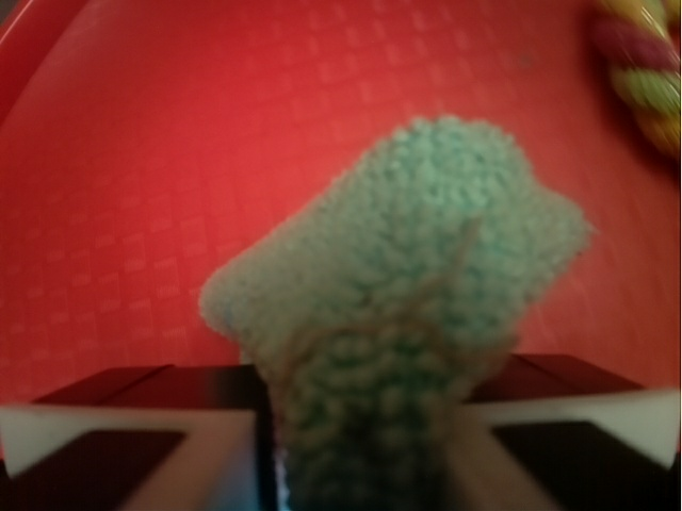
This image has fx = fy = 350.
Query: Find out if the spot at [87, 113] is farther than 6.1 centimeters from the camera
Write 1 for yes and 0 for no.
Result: 1
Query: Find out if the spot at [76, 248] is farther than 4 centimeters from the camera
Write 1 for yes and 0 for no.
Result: 1
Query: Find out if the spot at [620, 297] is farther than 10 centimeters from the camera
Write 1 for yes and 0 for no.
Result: 0
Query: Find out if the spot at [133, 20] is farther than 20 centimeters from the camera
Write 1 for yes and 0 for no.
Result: 0
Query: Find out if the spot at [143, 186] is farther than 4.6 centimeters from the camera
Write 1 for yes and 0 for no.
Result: 1
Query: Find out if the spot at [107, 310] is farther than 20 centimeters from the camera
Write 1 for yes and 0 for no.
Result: 0
